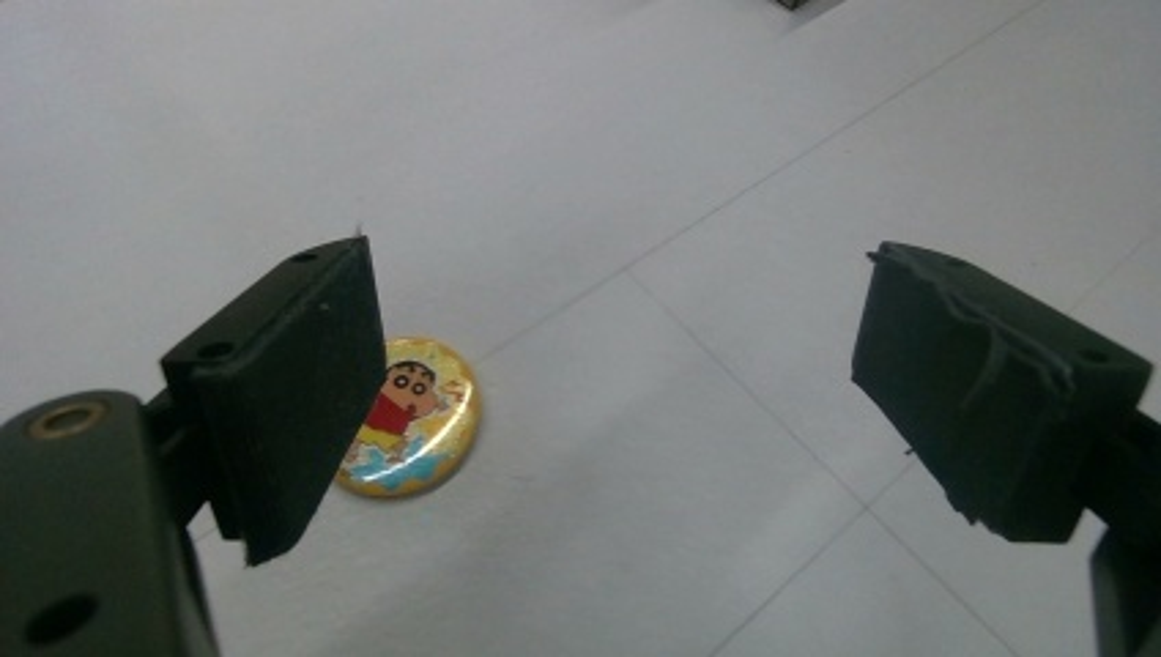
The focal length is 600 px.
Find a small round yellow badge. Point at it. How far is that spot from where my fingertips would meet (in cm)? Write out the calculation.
Where the fingertips would meet: pixel (606, 303), depth ~ 10.8 cm
Small round yellow badge: pixel (409, 450), depth ~ 14.7 cm
Forward = object depth - fingertip depth = 14.7 - 10.8 = 3.9 cm
Right of the fingertips ~ -4.7 cm
Down from the fingertips ~ 3.5 cm
Distance = sqrt(forward**2 + right**2 + down**2) = sqrt(3.9**2 + (-4.7)**2 + 3.5**2) = 7.0 cm
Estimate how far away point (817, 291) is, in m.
0.177
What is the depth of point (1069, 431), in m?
0.065
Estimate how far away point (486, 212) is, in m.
0.197
